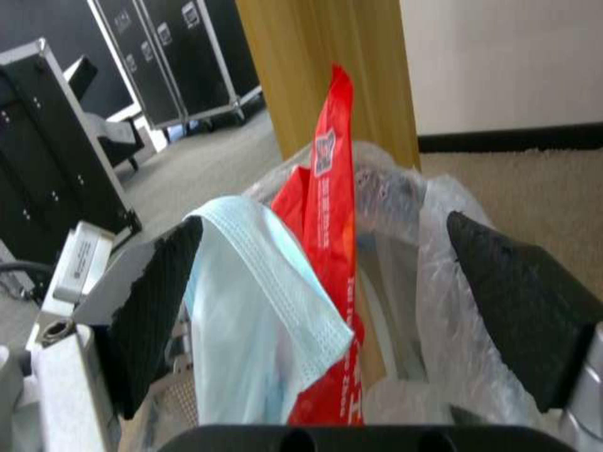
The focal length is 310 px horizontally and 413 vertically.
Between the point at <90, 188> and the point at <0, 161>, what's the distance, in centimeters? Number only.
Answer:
29.8
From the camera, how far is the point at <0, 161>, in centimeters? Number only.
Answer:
117.1
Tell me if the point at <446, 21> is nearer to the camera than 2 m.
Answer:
yes
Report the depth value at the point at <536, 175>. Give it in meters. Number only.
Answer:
0.765
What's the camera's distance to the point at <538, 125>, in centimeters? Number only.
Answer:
81.8
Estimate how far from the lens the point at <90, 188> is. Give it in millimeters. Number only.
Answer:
1396
